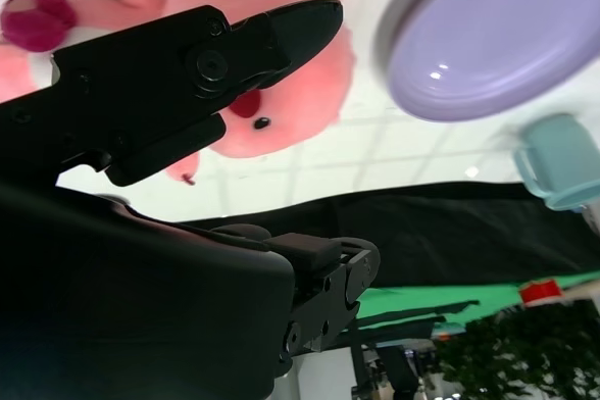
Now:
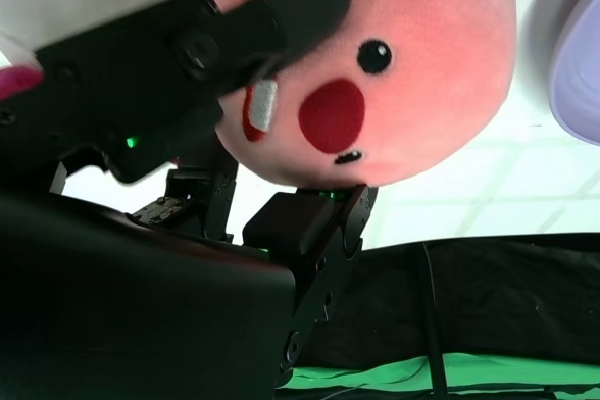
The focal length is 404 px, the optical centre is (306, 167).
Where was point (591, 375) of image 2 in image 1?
[464, 293]
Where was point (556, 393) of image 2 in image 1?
[445, 316]
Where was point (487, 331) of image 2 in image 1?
[386, 268]
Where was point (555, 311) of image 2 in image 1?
[438, 248]
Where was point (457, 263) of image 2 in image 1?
[363, 217]
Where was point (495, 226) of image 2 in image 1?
[380, 181]
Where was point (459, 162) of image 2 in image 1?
[345, 134]
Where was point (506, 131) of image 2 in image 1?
[373, 111]
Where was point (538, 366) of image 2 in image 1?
[426, 292]
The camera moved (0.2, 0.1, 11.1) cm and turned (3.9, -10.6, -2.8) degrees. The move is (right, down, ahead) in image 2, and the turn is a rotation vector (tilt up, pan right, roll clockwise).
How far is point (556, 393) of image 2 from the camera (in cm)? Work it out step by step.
Same point in image 1: (445, 316)
Lens distortion: small
With the camera's turn undone = (445, 316) rotated by (-3.9, 10.6, 2.8) degrees = (532, 372)
Parallax in x = 532 - 556 = -24 px
Pixels from centre = 532 - 306 = 226 px
Depth = (focal length * move right - pixels from centre * move ahead) / parallax = (404 * 0.2 - 226 * 11.1) / (-24) = (80.8 - 2508.6) / (-24) = -2427.8 / (-24) = 101.2 cm
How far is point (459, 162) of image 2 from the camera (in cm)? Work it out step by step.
Same point in image 1: (345, 134)
Lens distortion: small
With the camera's turn undone = (345, 134) rotated by (-3.9, 10.6, 2.8) degrees = (423, 165)
Parallax in x = 423 - 459 = -36 px
Pixels from centre = 423 - 306 = 117 px
Depth = (focal length * move right - pixels from centre * move ahead) / parallax = (404 * 0.2 - 117 * 11.1) / (-36) = (80.8 - 1298.7) / (-36) = -1217.9 / (-36) = 33.8 cm
